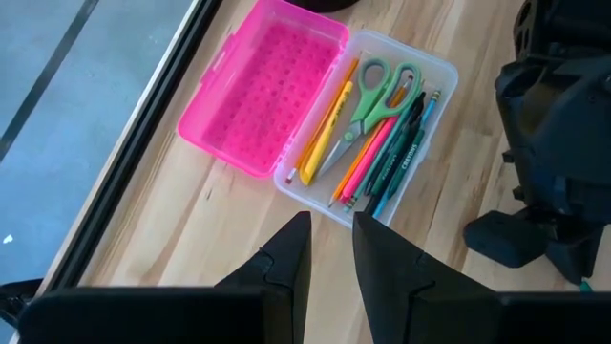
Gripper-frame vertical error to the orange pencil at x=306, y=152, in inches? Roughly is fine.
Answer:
2 in down
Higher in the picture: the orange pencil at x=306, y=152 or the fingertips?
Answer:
the orange pencil at x=306, y=152
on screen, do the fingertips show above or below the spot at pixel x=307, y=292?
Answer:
above
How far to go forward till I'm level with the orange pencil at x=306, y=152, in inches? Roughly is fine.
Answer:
10 in
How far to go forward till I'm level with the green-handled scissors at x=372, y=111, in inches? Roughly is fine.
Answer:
11 in
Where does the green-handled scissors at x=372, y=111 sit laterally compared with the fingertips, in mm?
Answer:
65 mm right
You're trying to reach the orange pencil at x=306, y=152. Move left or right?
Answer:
left
